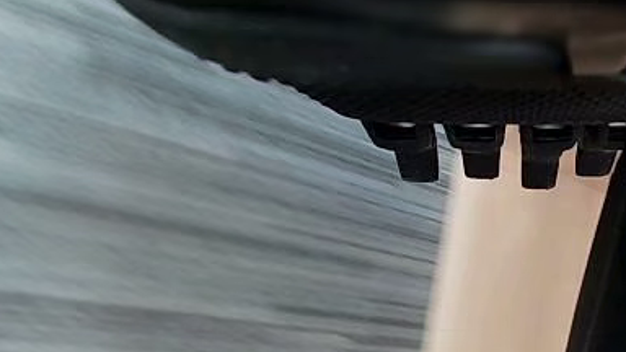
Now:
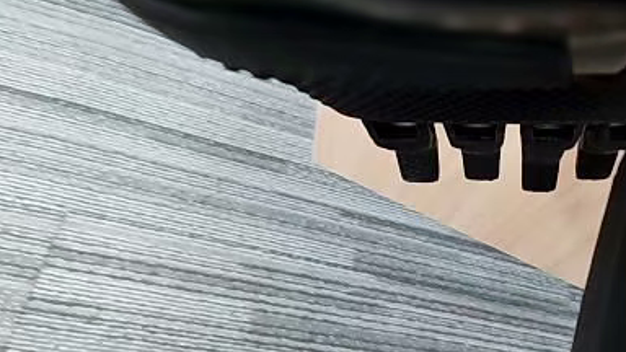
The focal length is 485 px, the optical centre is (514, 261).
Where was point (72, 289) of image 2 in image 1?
out of view
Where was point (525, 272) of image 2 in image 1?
hidden
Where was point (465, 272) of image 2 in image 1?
hidden
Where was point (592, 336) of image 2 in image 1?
on the gripper
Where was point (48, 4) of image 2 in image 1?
out of view
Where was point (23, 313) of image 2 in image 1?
out of view
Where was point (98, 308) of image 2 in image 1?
out of view
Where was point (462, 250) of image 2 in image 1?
hidden
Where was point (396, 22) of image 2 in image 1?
on the gripper
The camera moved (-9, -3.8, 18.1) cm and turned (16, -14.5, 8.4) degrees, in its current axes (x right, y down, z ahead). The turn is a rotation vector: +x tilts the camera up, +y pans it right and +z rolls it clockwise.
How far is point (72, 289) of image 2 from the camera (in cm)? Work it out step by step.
In image 1: out of view, so can't triangulate
Estimated depth ≈ 39.4 cm
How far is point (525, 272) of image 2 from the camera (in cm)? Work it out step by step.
In image 1: hidden, so can't triangulate
Estimated depth ≈ 57.4 cm
